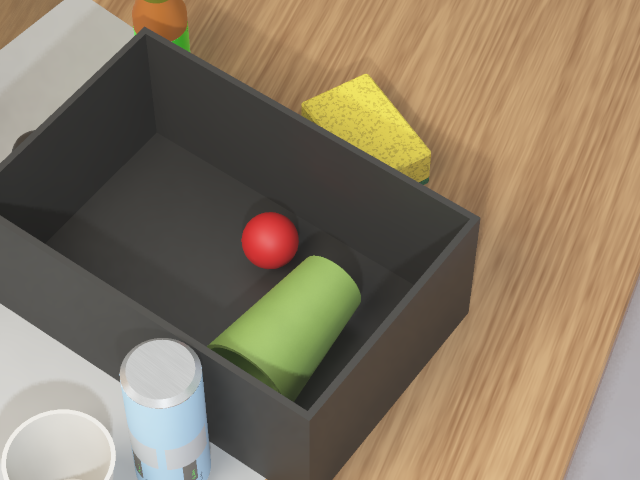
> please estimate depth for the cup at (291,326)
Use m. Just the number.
1.26
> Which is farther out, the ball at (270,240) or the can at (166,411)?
ball
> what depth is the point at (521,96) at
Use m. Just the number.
1.47
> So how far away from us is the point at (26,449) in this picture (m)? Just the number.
1.22
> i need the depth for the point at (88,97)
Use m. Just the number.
1.33
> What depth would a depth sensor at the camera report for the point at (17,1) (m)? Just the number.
2.22
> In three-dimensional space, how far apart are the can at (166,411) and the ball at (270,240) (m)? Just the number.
0.22
